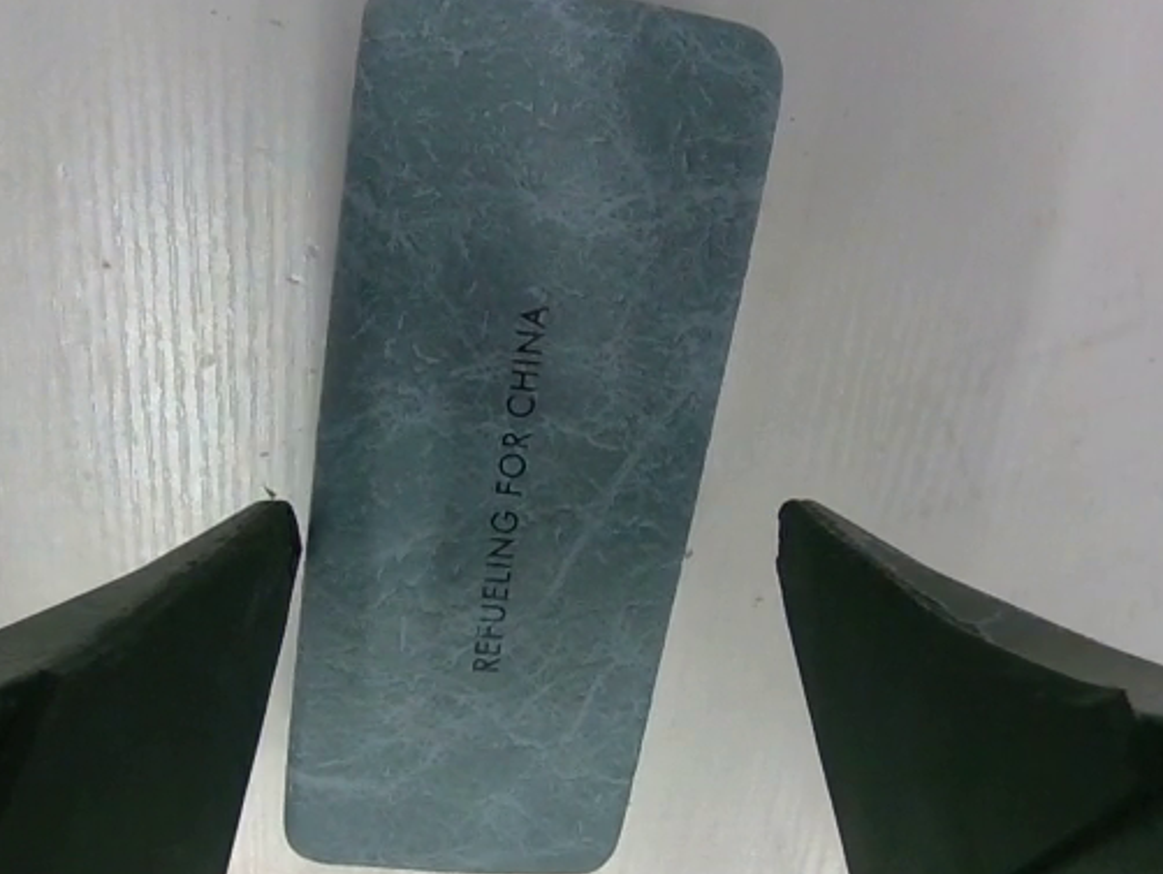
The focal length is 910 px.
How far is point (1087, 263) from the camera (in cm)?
18.8
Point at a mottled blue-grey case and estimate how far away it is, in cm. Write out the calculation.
Position in the image: (559, 158)
Edges: (322, 407), (704, 450)
Span in the image = sqrt((704 - 322)^2 + (450 - 407)^2) = 384 px
Actual span: about 6.4 cm
Depth = focal length * actual span / span in the image = 910 * 6.4 / 384 = 15.2 cm
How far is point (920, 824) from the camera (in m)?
0.10
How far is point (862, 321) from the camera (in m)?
0.19
